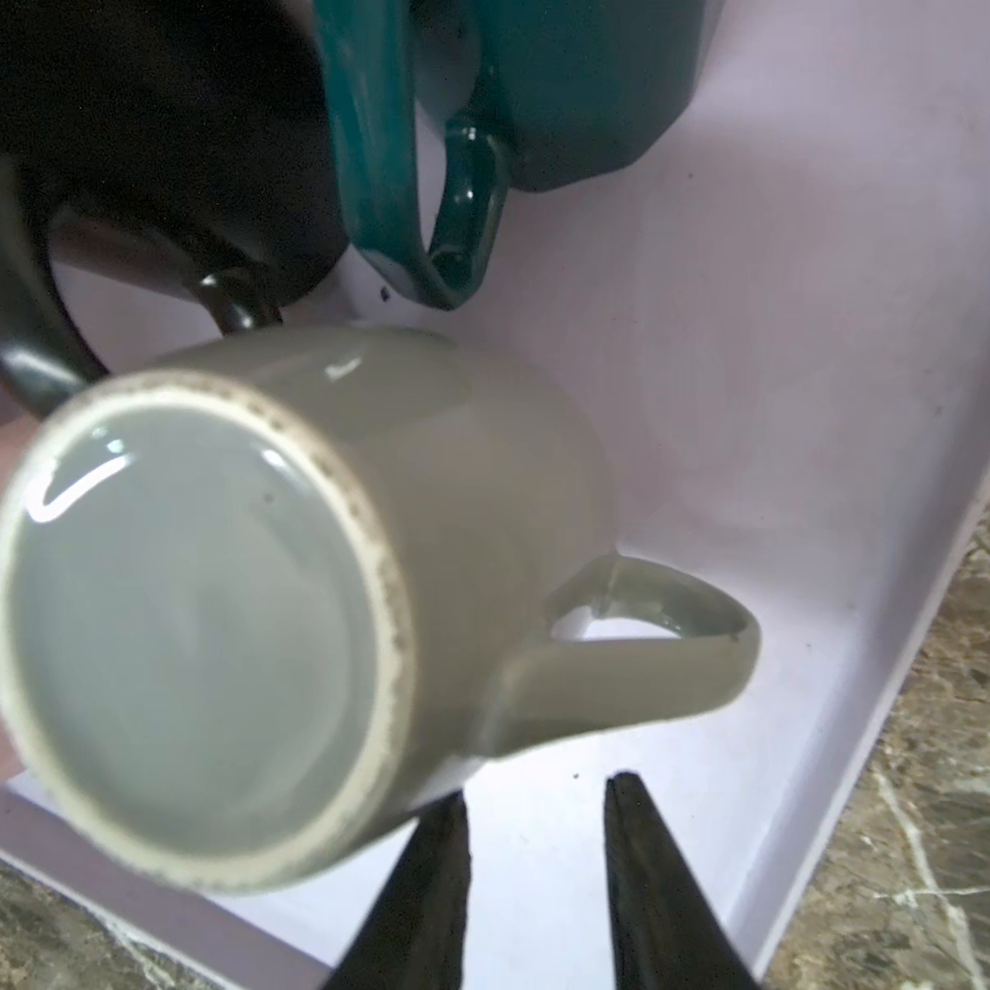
To close the gap between the black mug seen at (124, 125) and the handle seen at (366, 56) by moving only the black mug seen at (124, 125), which way should the arm slide it in the image, right or left?
Answer: right
If the black mug seen at (124, 125) were nudged slightly to the left from the camera's view, would the black mug seen at (124, 125) and the handle seen at (366, 56) end up closer together or further apart?
Answer: further apart
